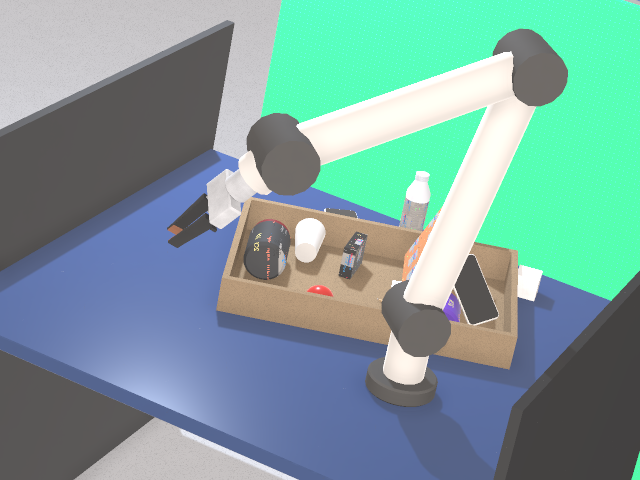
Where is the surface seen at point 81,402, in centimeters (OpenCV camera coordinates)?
(-54.2, 36.9, 464.0)

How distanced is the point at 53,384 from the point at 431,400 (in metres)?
0.98

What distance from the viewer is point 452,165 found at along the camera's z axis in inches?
190.96

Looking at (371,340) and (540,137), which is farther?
(540,137)

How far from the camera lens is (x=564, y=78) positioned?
143.35 inches

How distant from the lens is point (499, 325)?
424.7 cm

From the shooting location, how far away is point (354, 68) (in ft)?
16.02

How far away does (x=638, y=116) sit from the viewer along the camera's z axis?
4.60m

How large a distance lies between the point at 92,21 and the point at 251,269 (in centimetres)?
333.8

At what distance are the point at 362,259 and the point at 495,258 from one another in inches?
11.42

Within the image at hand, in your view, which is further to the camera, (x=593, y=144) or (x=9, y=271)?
(x=593, y=144)

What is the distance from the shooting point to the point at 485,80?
3.60 m

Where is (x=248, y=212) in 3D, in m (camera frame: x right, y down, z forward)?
(-0.153, -0.059, 4.377)

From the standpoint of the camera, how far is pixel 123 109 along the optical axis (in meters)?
4.32

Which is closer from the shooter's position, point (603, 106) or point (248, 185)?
point (248, 185)

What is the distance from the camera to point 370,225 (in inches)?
173.58

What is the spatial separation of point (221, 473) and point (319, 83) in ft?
3.18
